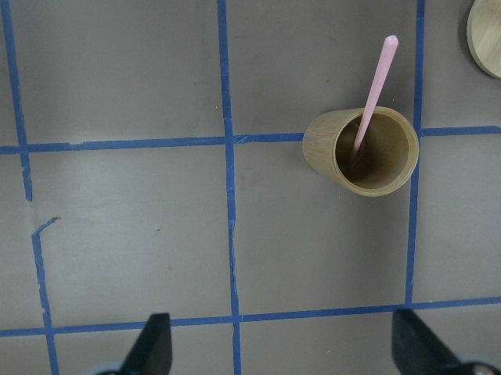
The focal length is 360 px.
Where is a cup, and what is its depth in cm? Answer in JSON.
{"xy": [385, 163], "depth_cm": 38.4}
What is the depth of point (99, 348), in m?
0.49
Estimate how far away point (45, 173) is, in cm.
44.2
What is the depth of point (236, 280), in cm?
48.2
